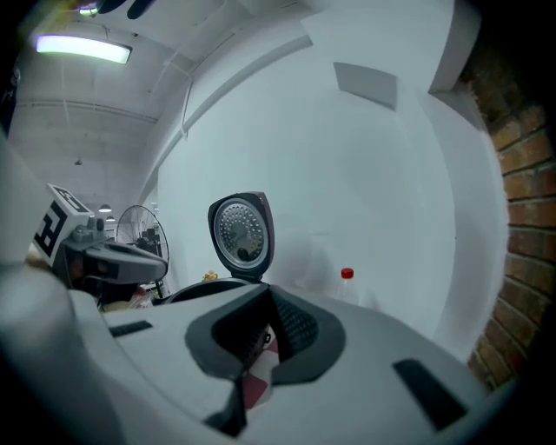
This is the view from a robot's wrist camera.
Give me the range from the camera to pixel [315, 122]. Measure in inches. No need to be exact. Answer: 17 inches
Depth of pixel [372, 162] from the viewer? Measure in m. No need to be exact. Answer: 0.35 meters
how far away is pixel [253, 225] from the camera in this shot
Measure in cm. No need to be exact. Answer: 38 centimeters
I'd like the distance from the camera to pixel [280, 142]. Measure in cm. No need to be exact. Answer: 52 centimeters
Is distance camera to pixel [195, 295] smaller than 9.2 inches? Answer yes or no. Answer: no
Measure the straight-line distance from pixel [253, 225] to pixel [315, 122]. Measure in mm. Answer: 472 millimeters
